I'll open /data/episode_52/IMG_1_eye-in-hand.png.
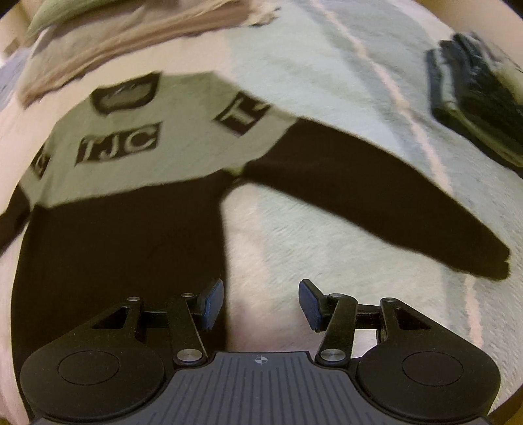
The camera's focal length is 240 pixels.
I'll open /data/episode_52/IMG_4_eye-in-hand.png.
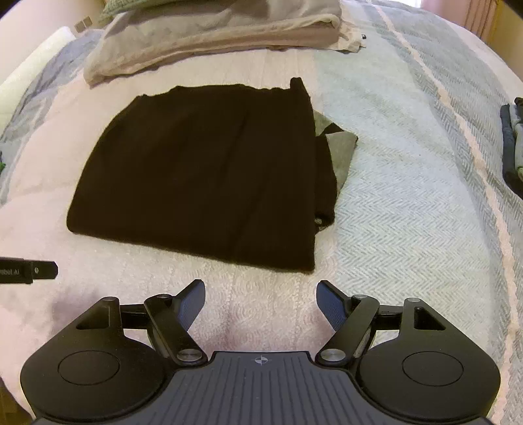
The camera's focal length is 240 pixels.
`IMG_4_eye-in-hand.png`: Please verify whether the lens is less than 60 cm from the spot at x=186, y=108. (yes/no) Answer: yes
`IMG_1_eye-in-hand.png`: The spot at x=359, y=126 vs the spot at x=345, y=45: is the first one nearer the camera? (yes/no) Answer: yes
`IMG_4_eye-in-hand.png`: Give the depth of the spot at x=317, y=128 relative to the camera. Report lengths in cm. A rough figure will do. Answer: 29
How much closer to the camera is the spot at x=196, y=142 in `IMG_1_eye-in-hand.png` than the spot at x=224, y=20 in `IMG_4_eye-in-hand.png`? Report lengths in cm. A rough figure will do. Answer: 9
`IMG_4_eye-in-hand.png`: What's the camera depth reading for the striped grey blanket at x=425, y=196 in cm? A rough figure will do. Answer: 24
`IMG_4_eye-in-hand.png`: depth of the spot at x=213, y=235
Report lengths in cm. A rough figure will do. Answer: 26
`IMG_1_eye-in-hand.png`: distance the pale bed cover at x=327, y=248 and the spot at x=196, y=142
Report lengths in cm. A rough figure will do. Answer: 20
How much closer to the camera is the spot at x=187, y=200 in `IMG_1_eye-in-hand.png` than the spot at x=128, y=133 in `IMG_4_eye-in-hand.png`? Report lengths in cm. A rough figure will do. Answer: 9
